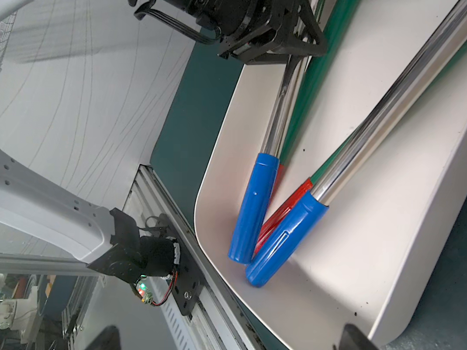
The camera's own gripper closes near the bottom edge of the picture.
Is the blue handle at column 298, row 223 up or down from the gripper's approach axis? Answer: down
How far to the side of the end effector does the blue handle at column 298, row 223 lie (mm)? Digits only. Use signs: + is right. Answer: 71
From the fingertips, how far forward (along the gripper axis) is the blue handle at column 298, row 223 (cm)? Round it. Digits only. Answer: 17
